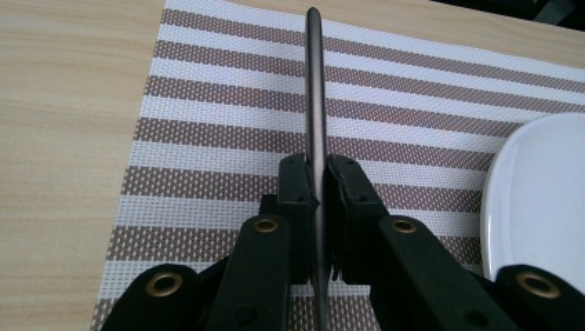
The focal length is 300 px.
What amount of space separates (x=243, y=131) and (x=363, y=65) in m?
0.08

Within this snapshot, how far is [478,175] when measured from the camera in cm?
14.6

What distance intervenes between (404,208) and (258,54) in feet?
0.34

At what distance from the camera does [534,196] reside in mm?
137

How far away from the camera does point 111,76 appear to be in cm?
12.7

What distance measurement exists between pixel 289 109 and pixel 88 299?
0.10 meters

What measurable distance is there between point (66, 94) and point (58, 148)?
0.03m

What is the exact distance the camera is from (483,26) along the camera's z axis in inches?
8.42

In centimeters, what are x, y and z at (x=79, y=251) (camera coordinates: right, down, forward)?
(-6.8, 2.8, 9.5)

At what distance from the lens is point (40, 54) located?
125mm

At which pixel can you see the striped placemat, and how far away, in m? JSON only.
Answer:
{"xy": [228, 104], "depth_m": 0.133}

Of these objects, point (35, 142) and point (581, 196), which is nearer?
point (35, 142)

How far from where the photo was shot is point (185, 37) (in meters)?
0.15

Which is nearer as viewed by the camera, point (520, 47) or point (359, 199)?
point (359, 199)

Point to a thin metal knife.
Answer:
(315, 83)

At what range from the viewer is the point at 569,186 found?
145 mm

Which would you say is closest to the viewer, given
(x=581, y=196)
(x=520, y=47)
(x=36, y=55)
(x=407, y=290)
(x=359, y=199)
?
(x=407, y=290)

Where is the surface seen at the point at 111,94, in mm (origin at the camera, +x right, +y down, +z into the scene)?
(-75, -29, 123)

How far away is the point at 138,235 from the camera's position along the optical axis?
0.329ft
